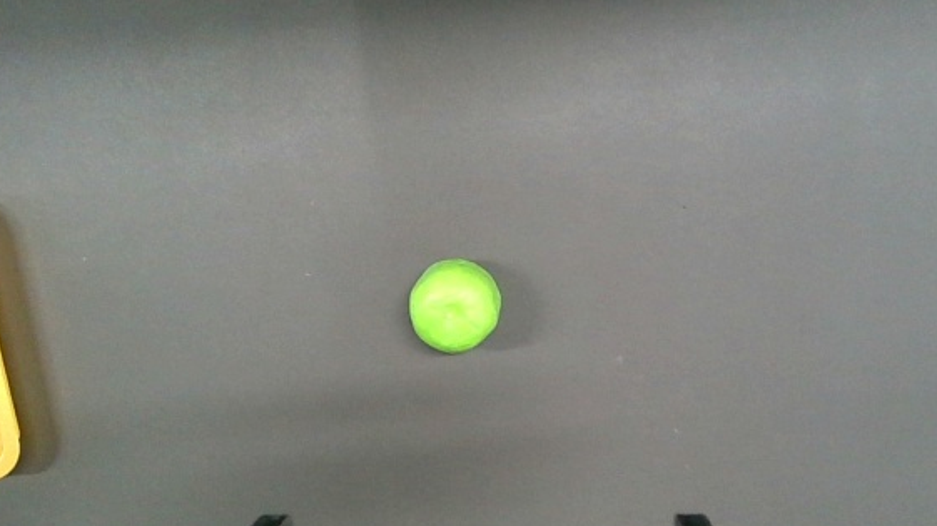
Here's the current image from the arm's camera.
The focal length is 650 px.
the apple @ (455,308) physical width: 8 centimeters
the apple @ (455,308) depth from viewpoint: 52 centimeters
